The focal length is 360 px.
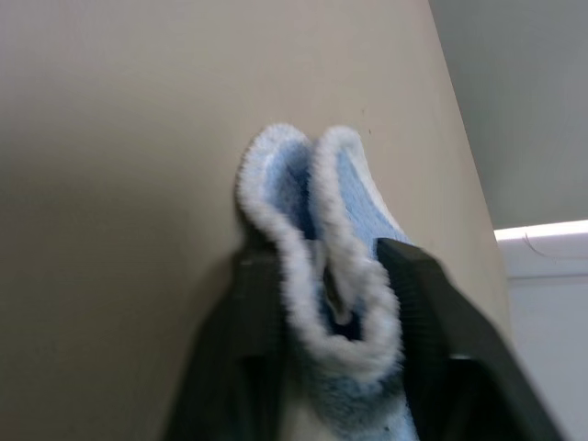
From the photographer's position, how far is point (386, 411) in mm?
74

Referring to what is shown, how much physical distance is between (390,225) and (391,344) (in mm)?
93

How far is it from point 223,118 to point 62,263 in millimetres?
49

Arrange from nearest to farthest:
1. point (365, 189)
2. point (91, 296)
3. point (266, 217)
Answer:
point (91, 296) → point (266, 217) → point (365, 189)

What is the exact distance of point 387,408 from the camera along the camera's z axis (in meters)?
0.07

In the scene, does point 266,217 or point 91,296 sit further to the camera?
point 266,217

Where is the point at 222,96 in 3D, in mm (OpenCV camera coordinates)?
(-18, -32, 92)

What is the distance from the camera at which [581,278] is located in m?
0.86

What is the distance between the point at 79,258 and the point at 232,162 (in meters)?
0.04

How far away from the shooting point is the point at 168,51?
0.08 meters

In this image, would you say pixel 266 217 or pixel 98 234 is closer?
pixel 98 234

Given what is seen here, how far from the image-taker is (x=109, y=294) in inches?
2.58

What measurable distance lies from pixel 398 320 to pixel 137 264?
0.05 metres

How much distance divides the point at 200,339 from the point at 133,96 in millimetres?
51

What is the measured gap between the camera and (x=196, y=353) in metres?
0.06

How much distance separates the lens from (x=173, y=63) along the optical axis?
0.08 meters

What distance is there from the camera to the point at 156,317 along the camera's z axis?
2.76 inches

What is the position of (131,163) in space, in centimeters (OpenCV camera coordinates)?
(-3.3, -1.2, 7.2)

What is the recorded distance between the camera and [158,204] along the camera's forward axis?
75mm

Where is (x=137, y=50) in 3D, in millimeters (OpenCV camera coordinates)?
(-34, -37, 77)

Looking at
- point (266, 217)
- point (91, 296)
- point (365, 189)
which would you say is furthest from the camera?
point (365, 189)

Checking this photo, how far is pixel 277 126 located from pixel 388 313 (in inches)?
2.44
